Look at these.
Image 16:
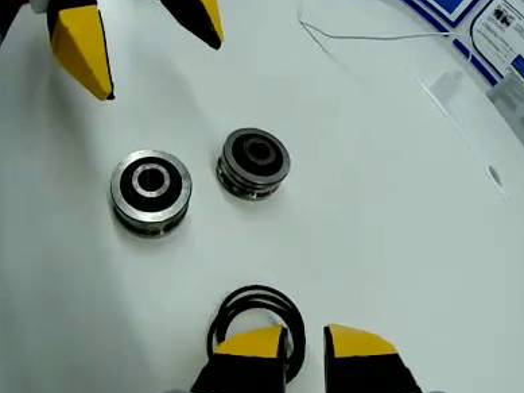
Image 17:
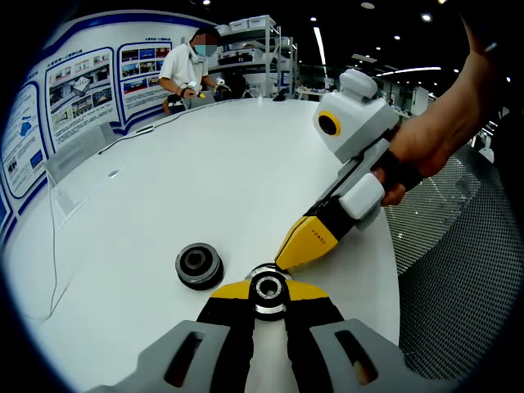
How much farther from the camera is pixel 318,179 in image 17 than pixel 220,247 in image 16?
12.9 centimetres.
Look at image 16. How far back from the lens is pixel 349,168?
Approximately 21.7 centimetres.
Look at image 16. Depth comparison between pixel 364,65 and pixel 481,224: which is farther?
Pixel 364,65.
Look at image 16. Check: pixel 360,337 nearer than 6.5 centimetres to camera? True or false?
False.
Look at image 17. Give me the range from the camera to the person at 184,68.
Approximately 101.5 centimetres.
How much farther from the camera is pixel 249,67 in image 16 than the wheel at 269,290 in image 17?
12.0 centimetres.
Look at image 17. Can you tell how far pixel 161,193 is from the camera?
Approximately 25.0 centimetres.
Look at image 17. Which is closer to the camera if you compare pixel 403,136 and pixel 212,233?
Pixel 403,136.
